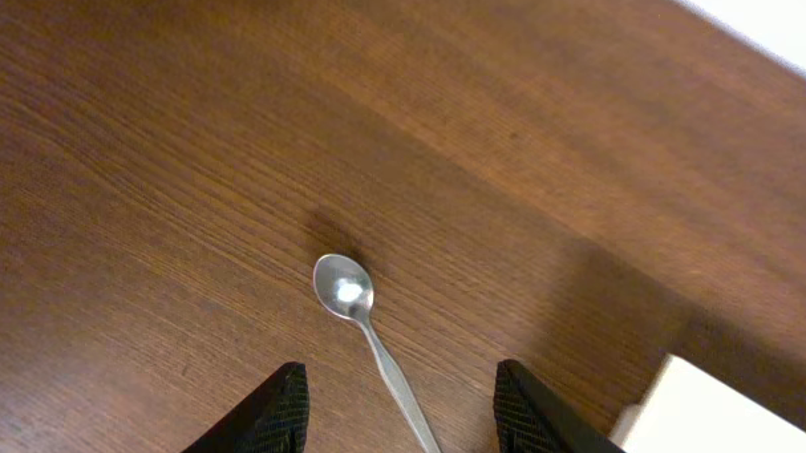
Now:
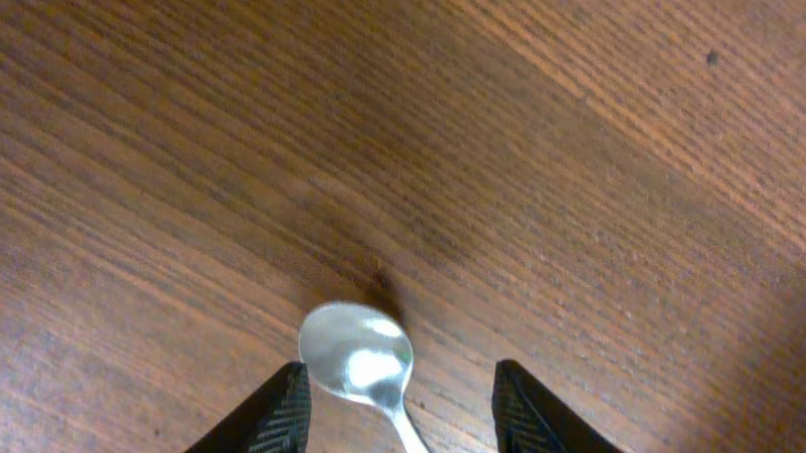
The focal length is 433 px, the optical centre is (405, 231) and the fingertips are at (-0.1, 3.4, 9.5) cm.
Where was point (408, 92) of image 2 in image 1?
[364, 159]
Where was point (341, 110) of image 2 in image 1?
[332, 168]
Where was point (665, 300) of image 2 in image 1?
[506, 258]
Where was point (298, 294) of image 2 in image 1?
[310, 260]
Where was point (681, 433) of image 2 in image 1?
[525, 334]
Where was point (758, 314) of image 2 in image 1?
[557, 264]
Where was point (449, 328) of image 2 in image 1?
[392, 277]
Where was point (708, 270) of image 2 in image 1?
[527, 241]
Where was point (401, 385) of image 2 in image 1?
[367, 307]
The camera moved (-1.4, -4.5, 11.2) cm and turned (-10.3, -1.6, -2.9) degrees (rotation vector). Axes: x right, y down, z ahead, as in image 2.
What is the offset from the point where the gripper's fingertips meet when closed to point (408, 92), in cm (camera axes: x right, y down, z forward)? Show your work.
In image 1: (364, 159)
Lens distortion: small
With the camera's turn undone = (364, 159) rotated by (10.3, 1.6, 2.9) degrees = (380, 74)
Shift in x = 380 - 408 = -28 px
Pixels from centre = 380 - 405 = -25 px
Depth = (focal length * move right - pixels from centre * move ahead) / shift = (433 * (-1.4) - (-25) * 11.2) / (-28) = (-606.2 - (-280)) / (-28) = -326.2 / (-28) = 11.7 cm
Right of the camera = (x - centre x) * depth / focal length = (408 - 405) * 11.7 / 433 = 0.1 cm
Down from the camera = (y - centre y) * depth / focal length = (92 - 231) * 11.7 / 433 = -3.8 cm
Offset = (right, down, depth) - fingertips = (0.1, -3.8, 11.7) - (-0.1, 3.4, 9.5) = (0.2, -7.2, 2.2) cm
Is that point where the fingertips would close? no
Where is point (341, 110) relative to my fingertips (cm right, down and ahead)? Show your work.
In image 1: (332, 168)
Lens distortion: small, but the point shifts too little to triangulate reliably
Estimated depth: about 11.4 cm
Right of the camera = (x - centre x) * depth / focal length = (341 - 405) * 11.4 / 433 = -1.7 cm
Down from the camera = (y - centre y) * depth / focal length = (110 - 231) * 11.4 / 433 = -3.2 cm
Offset = (right, down, depth) - fingertips = (-1.7, -3.2, 11.4) - (-0.1, 3.4, 9.5) = (-1.6, -6.6, 1.9) cm
Is that point where the fingertips would close? no
